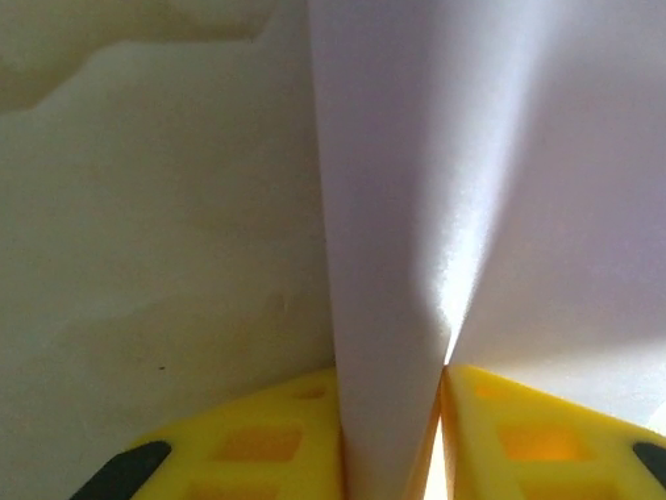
What is the full left/right, up/down, forward/back move of the jaws toward the paper at <517, 34>? Use m.
0.018m right; 0.060m up; 0.014m forward.
